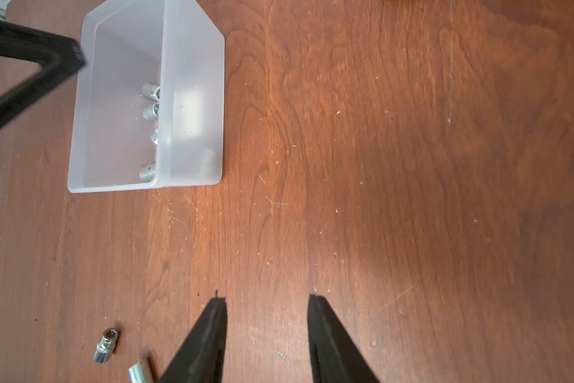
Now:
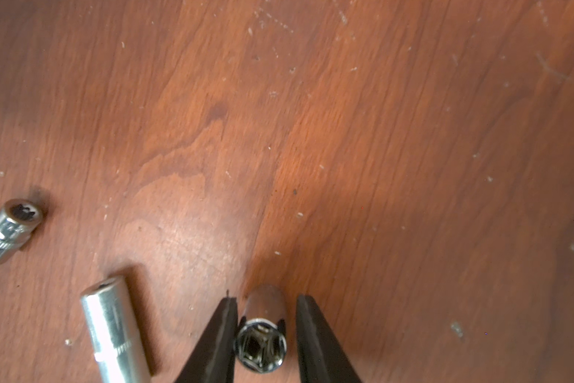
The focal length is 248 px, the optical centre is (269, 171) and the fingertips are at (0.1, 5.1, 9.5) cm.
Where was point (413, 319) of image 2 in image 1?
[260, 354]
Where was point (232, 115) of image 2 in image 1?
[171, 265]
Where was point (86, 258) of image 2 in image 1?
[135, 352]
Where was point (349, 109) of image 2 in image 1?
[207, 248]
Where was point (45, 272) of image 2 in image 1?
[123, 363]
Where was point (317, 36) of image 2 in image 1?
[190, 220]
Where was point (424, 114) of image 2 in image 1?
[234, 240]
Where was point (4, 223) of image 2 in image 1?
[103, 341]
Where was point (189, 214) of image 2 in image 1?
[165, 318]
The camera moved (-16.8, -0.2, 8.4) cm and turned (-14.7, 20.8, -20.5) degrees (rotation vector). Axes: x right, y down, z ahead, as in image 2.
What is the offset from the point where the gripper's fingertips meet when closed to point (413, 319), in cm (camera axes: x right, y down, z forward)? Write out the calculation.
Match in image 1: (260, 354)
Lens distortion: small
Without the rotation = (260, 354) rotated by (14.7, -20.8, 20.5) degrees = (120, 256)
Parallax in x = 120 - 413 = -293 px
Pixels from centre = 120 - 269 = -149 px
Depth = (focal length * move right - pixels from centre * move ahead) / parallax = (248 * (-16.8) - (-149) * 8.4) / (-293) = (-4166.4 - (-1251.6)) / (-293) = -2914.8 / (-293) = 9.9 cm
Right of the camera ≈ 5.8 cm
Down from the camera ≈ 5.6 cm
From the fingertips = (right, down, depth) - fingertips = (5.8, 5.6, 9.9) - (0.1, 5.1, 9.5) = (5.7, 0.5, 0.4) cm
Between the fingers? no
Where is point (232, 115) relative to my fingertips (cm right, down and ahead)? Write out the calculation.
Match in image 1: (171, 265)
Lens distortion: small
Without the rotation = (171, 265) rotated by (14.7, -20.8, 20.5) degrees = (30, 147)
Parallax in x = 30 - 232 = -202 px
Pixels from centre = 30 - 269 = -239 px
Depth = (focal length * move right - pixels from centre * move ahead) / parallax = (248 * (-16.8) - (-239) * 8.4) / (-202) = (-4166.4 - (-2007.6)) / (-202) = -2158.8 / (-202) = 10.7 cm
Right of the camera ≈ -1.6 cm
Down from the camera ≈ -2.2 cm
From the fingertips = (right, down, depth) - fingertips = (-1.6, -2.2, 10.7) - (0.1, 5.1, 9.5) = (-1.7, -7.3, 1.2) cm
Between the fingers? no
